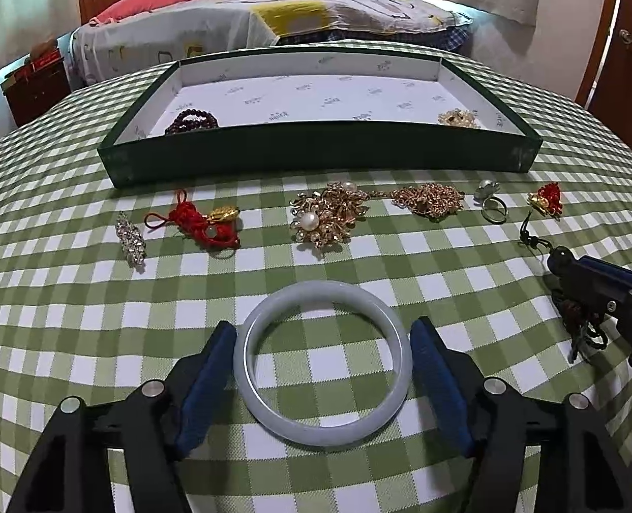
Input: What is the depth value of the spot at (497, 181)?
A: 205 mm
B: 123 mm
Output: A
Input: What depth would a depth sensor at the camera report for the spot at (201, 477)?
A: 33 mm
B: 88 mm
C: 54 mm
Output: B
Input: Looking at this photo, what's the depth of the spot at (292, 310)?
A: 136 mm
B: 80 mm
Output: A
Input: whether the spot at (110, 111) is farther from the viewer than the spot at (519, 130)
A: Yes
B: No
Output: A
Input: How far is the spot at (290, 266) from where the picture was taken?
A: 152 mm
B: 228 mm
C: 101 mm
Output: A
